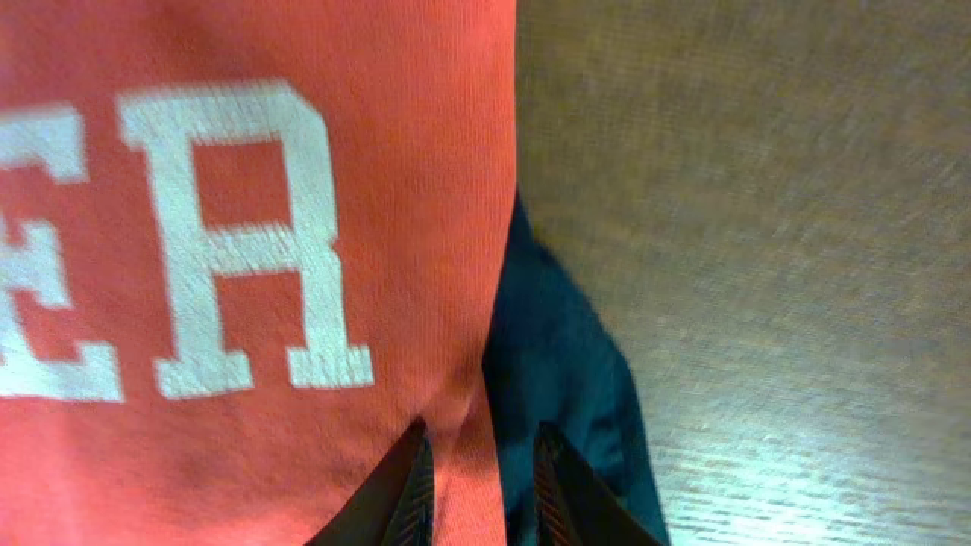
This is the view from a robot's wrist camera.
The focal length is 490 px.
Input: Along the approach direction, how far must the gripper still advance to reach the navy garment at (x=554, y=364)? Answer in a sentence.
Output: The gripper's remaining advance to be level with the navy garment at (x=554, y=364) is 1.7 cm.
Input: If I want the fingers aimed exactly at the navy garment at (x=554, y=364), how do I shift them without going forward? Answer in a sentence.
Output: The gripper is lined up with the navy garment at (x=554, y=364) once it moves 1.6 cm right and 0.7 cm up.
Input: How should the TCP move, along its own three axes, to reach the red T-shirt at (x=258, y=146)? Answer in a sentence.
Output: The hand-frame displacement from the fingertips to the red T-shirt at (x=258, y=146) is 3.6 cm left, 5.6 cm up and 1.0 cm forward.
